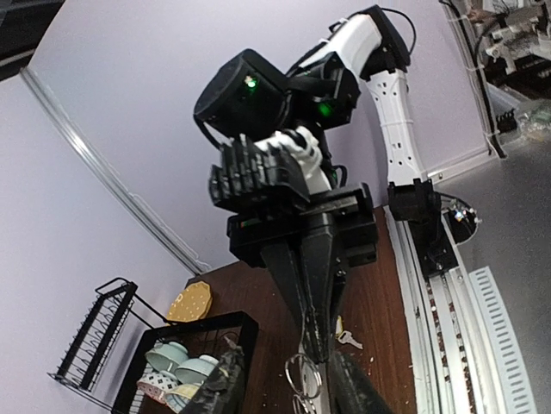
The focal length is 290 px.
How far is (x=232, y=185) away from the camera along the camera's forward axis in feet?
0.368

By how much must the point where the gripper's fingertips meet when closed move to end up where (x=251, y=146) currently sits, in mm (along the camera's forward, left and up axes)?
(19, 14, 80)

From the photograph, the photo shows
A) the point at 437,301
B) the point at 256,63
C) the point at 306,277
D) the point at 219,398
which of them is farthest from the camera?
the point at 437,301

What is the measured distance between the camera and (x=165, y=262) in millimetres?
924

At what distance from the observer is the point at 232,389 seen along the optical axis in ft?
0.251

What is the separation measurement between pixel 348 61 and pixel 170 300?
33.98 inches

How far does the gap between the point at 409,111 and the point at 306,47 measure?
0.260m

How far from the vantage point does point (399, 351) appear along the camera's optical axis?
40.4 centimetres

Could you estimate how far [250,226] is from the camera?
7.49 inches

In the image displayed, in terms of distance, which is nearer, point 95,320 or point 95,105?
point 95,320

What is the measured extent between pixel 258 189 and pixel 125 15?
71.4 cm

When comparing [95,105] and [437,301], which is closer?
[437,301]

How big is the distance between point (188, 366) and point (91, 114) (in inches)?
28.73

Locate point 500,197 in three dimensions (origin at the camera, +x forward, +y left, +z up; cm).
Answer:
(47.9, -44.3, 3.5)

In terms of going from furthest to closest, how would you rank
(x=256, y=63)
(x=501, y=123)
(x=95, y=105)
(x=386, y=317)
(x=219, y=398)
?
(x=95, y=105), (x=501, y=123), (x=386, y=317), (x=256, y=63), (x=219, y=398)

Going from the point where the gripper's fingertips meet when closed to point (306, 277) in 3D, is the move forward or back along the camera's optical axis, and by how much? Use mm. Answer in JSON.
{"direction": "forward", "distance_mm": 71}

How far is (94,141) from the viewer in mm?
745

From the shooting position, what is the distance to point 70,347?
1.724 ft

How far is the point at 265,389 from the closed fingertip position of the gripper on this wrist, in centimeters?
48.1

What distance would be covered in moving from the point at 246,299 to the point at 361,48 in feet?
2.028

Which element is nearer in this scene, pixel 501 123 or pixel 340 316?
pixel 340 316

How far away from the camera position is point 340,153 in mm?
665

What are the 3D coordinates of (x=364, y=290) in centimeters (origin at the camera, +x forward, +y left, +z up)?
(54.1, -15.8, -14.7)

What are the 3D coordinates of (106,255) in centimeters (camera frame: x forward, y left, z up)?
(73.4, 52.0, -11.8)

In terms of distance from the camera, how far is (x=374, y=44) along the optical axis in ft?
1.189

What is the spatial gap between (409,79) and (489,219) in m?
0.336

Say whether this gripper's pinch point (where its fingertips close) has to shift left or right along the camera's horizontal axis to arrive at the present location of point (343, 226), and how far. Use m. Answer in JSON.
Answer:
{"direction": "right", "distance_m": 0.039}
